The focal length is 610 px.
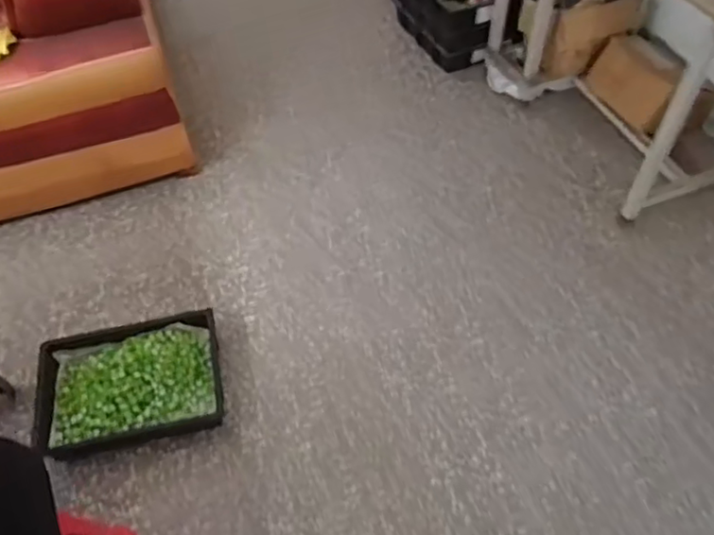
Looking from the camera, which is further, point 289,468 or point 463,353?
point 463,353

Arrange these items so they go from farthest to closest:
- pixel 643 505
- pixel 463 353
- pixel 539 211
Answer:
pixel 539 211
pixel 463 353
pixel 643 505

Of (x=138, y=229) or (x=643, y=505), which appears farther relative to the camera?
(x=138, y=229)

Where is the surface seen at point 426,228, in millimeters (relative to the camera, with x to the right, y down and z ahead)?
(191, -110, 1708)

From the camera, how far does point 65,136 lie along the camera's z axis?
163.2 centimetres

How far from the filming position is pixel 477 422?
1.402 meters

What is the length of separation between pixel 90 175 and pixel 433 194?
1.004m

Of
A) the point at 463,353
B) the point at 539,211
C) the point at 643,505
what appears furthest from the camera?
the point at 539,211

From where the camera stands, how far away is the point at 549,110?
73.27 inches

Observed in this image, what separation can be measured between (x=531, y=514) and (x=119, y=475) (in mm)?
898

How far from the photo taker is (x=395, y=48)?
210.5cm

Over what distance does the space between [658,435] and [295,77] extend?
1518 mm

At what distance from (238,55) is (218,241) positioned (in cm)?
84.4

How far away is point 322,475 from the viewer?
135.4cm

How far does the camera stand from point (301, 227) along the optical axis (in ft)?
5.750

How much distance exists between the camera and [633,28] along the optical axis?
1660mm

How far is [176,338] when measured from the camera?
4.908 ft

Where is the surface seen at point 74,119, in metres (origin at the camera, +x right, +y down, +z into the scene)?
(-0.755, -0.395, 1.592)

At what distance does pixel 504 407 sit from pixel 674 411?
1.162ft

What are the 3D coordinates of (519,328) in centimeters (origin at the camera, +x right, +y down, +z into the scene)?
(39.7, 14.9, 151.0)

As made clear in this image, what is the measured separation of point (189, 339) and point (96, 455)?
333 millimetres

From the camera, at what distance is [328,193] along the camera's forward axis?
5.981 feet

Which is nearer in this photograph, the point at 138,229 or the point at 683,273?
the point at 683,273
